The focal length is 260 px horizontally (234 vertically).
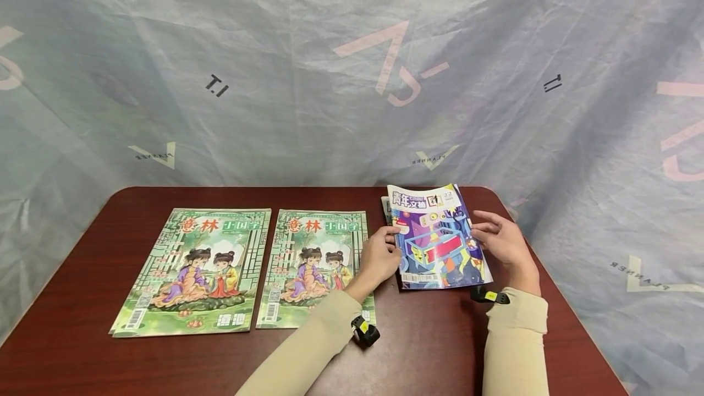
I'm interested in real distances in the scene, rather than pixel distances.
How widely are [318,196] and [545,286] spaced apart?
55.5 centimetres

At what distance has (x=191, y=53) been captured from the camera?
0.379 meters

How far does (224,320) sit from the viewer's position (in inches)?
17.58

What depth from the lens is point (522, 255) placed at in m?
0.443

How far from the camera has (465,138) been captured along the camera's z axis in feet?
2.010

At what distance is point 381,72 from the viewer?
42.5cm

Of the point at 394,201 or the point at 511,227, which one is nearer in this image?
the point at 511,227

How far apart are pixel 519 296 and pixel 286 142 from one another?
0.512 m

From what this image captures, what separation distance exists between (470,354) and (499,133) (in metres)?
0.517

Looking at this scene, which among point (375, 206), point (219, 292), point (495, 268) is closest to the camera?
point (219, 292)

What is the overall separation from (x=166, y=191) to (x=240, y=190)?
0.172 meters

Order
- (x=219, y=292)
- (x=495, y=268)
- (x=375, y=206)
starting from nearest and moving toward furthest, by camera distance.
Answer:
(x=219, y=292), (x=495, y=268), (x=375, y=206)

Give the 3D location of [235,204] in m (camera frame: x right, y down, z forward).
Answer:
(-0.281, 0.018, 0.633)

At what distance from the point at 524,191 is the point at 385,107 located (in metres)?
0.494

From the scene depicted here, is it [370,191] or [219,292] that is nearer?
[219,292]

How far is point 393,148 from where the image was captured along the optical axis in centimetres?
59.3

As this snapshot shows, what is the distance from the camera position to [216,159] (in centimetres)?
57.8

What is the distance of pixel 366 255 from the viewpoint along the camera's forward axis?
0.472 metres

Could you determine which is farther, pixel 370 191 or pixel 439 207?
pixel 370 191

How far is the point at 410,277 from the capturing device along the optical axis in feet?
1.700

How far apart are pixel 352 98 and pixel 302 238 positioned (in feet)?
1.108

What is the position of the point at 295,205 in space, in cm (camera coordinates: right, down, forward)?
(-13.6, 2.0, 64.4)

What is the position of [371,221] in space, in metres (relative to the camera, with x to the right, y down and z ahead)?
(0.048, 0.062, 0.626)
